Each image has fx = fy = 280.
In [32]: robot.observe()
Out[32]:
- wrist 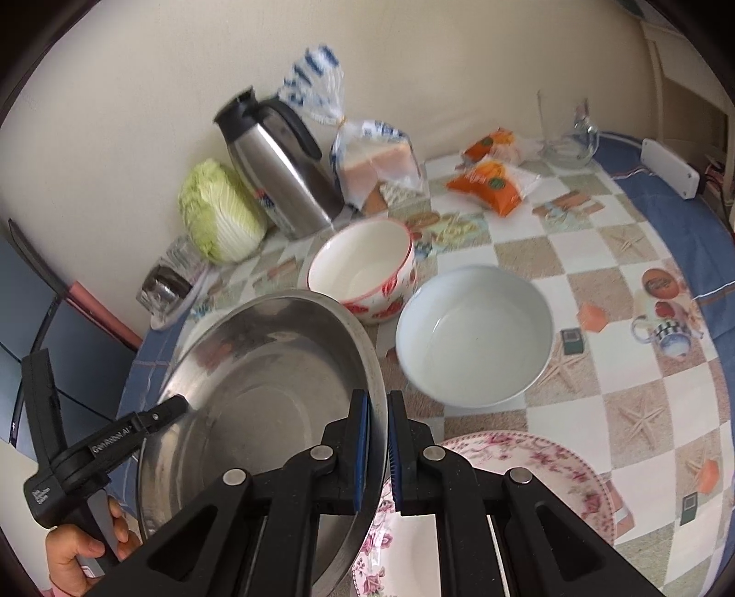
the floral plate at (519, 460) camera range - 159 mm
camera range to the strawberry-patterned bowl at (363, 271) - 331 mm
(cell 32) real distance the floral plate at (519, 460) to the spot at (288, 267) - 402 mm
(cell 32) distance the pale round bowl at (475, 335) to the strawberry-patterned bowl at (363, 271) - 163 mm
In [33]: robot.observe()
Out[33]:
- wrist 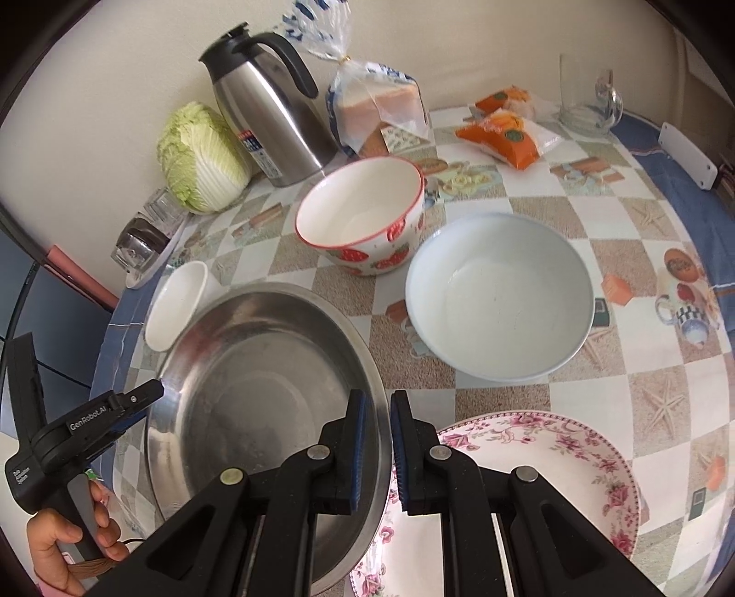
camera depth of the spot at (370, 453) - 131 mm
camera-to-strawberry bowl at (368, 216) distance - 278 mm
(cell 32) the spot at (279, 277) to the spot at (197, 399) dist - 260 mm
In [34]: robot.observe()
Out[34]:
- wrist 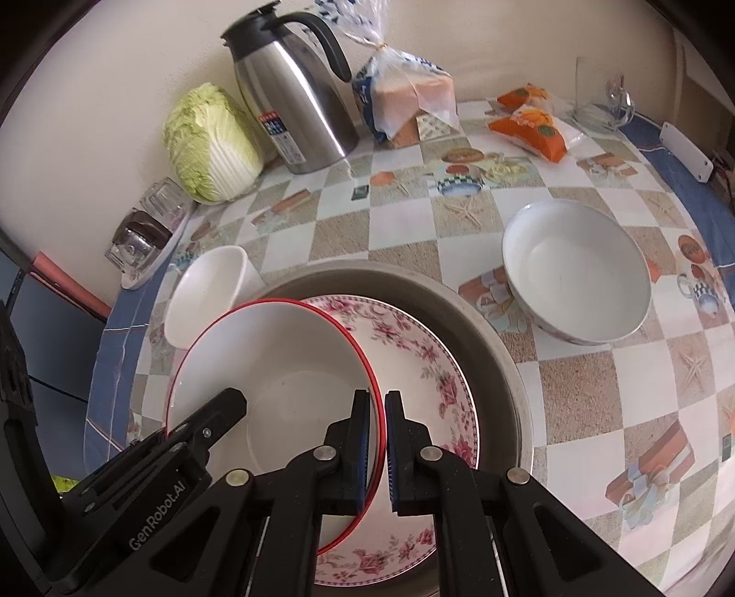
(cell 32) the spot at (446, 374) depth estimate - 217 mm
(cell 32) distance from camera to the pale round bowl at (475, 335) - 220 mm
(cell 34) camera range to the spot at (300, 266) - 287 mm
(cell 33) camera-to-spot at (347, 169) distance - 240 mm
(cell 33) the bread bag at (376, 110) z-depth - 261 mm
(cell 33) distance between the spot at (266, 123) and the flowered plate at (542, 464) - 469 mm
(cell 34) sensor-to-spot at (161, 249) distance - 431 mm
